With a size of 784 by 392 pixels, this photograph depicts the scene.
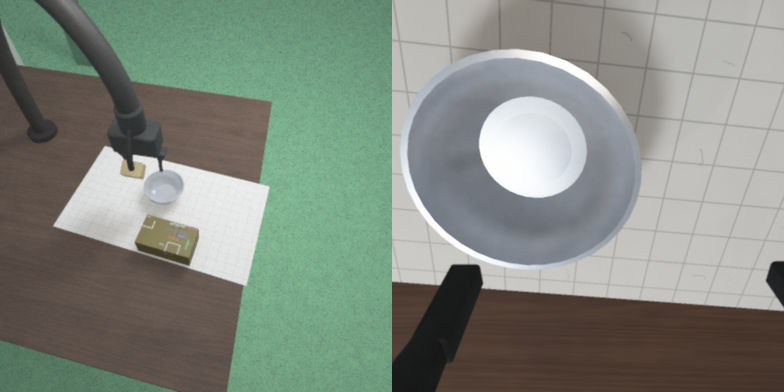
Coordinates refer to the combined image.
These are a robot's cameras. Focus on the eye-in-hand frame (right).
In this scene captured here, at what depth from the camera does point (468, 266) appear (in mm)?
90

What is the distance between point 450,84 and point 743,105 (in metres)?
0.146

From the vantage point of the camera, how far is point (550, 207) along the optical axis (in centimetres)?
20.1

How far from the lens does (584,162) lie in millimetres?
192

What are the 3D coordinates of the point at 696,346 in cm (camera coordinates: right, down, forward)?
(8.7, 12.1, 27.3)

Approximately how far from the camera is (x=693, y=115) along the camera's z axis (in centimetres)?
18.3

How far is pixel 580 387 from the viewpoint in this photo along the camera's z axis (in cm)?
29.9

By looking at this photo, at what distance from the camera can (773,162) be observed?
7.71 inches

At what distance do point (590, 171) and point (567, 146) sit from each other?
19 mm

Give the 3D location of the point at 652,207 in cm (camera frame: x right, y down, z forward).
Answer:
(4.0, 0.7, 21.0)

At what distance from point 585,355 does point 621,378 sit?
0.142ft

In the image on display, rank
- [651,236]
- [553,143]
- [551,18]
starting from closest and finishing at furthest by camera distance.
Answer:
[551,18] → [553,143] → [651,236]

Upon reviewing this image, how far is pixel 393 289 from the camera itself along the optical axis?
244 mm

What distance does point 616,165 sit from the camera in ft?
0.578

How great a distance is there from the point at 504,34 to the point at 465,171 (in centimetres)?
7.3

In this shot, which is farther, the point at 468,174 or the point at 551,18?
the point at 468,174

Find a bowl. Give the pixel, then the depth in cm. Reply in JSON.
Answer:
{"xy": [520, 159], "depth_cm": 19.1}

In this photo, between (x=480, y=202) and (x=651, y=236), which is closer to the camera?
(x=480, y=202)
